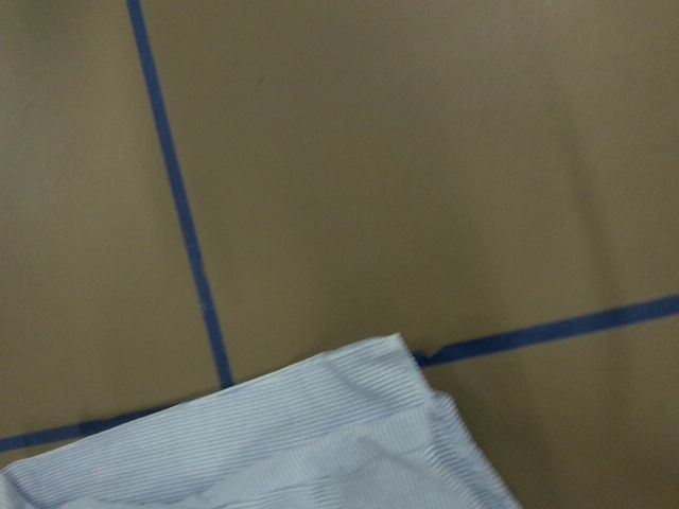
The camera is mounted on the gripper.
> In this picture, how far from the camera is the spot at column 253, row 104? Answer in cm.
29.9 cm.
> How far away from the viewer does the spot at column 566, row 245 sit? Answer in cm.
25.4 cm.
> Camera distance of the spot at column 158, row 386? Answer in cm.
31.8 cm.
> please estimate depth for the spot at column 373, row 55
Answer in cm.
27.9 cm.
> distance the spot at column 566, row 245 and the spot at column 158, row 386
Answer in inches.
10.2 in.
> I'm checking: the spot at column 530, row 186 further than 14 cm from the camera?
Yep.
